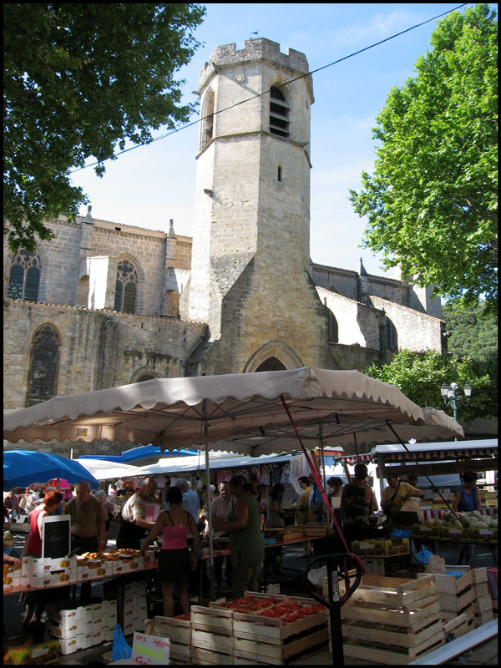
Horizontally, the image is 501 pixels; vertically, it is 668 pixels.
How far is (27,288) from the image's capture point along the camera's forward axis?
25188mm

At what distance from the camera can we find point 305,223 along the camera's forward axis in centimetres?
2117

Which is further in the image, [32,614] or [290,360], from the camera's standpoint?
[290,360]

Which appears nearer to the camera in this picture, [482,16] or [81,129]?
[81,129]

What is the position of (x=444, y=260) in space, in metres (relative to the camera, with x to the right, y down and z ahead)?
(4.73, -1.78, 13.95)

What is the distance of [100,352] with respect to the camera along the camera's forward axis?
1811cm

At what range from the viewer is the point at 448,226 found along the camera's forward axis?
1370 centimetres

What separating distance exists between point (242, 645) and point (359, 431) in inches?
197

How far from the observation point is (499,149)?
3256 mm

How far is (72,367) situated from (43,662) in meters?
13.8

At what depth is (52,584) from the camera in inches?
195

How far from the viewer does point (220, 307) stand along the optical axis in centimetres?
1875

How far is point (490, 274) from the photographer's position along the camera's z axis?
14.7 metres

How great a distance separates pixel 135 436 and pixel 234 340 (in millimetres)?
11237

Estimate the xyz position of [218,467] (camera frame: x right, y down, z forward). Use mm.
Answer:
(-670, 2776, 11930)

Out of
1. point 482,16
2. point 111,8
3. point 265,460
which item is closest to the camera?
point 111,8

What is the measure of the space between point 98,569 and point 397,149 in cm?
1305

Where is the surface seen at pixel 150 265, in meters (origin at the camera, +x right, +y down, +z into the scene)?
(-4.74, -3.27, 27.17)

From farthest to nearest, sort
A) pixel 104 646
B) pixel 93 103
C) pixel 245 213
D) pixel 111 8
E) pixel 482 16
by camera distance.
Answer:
pixel 245 213 > pixel 482 16 > pixel 93 103 > pixel 111 8 > pixel 104 646

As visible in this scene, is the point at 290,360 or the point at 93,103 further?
the point at 290,360

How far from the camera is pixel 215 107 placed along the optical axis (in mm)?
20641

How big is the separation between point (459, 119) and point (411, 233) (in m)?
2.84

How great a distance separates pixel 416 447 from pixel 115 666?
1023 cm
